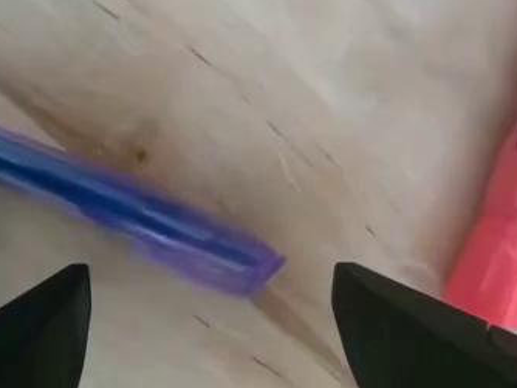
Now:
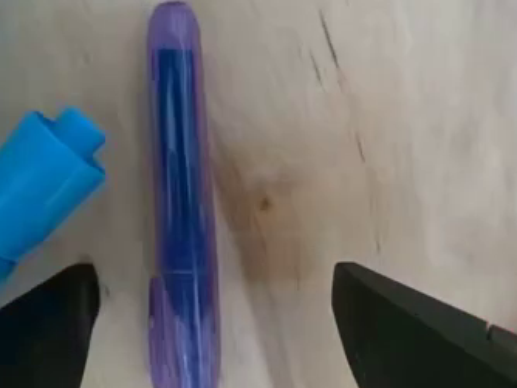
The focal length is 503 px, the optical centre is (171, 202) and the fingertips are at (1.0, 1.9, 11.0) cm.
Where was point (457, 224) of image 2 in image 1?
[344, 65]
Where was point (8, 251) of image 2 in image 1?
out of view
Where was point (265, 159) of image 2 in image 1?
[116, 117]
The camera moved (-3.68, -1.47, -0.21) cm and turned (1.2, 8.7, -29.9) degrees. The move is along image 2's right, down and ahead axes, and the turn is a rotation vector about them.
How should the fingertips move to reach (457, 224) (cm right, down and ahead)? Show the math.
In image 1: (344, 65)
Lens distortion: small
With the camera's turn undone = (344, 65) rotated by (-1.2, -8.7, 29.9) degrees = (305, 162)
Shift in x = 305 - 457 = -152 px
Pixels from centre = 305 - 171 = 134 px
Depth = (focal length * move right - pixels from centre * move ahead) / shift = (503 * (-3.68) - 134 * (-0.21)) / (-152) = (-1851.04 - (-28.14)) / (-152) = -1822.9 / (-152) = 12.0 cm
Right of the camera = (x - centre x) * depth / focal length = (457 - 171) * 12.0 / 503 = 6.8 cm
Down from the camera = (y - centre y) * depth / focal length = (224 - 202) * 12.0 / 503 = 0.5 cm
From the fingertips = (right, down, depth) - fingertips = (6.8, 0.5, 12.0) - (1.0, 1.9, 11.0) = (5.8, -1.4, 1.0) cm
Between the fingers? no
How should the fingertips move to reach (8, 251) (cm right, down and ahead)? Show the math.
In image 1: out of view, so can't triangulate
Estimated depth ~ 9.0 cm
Right of the camera = (x - centre x) * depth / focal length = (8 - 171) * 9.0 / 503 = -2.9 cm
Down from the camera = (y - centre y) * depth / focal length = (251 - 202) * 9.0 / 503 = 0.9 cm
From the fingertips = (right, down, depth) - fingertips = (-2.9, 0.9, 9.0) - (1.0, 1.9, 11.0) = (-3.9, -1.0, -2.0) cm
Between the fingers? maybe
